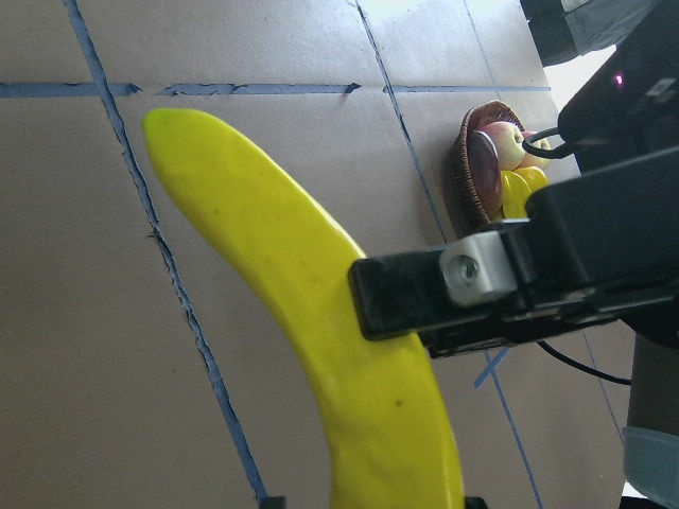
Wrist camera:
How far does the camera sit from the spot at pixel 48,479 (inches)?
10.5

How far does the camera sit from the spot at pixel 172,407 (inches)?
13.0

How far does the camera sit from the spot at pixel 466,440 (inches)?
22.6

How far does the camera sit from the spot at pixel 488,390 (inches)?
25.2

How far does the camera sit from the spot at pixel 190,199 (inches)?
6.0

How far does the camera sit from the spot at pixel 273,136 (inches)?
18.3

